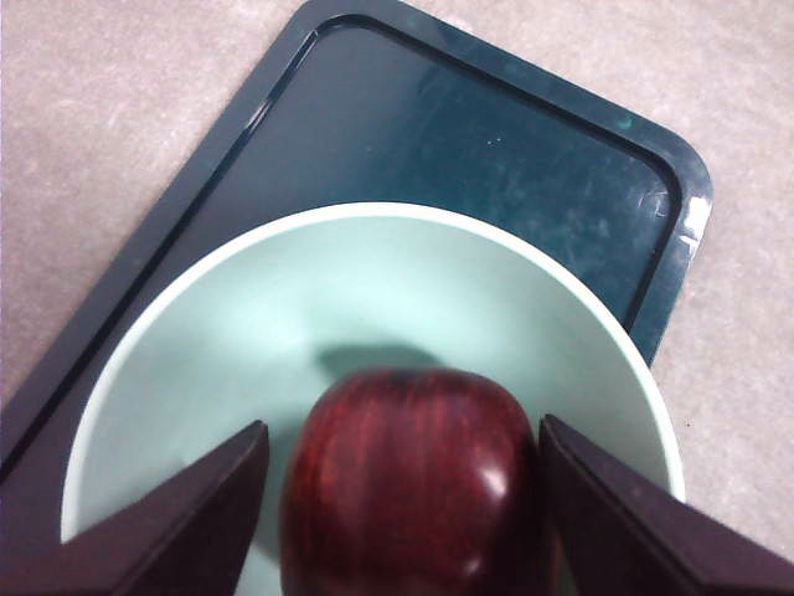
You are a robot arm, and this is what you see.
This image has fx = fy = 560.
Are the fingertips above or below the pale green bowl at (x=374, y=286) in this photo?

below

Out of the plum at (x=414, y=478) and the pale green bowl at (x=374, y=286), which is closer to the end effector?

the plum

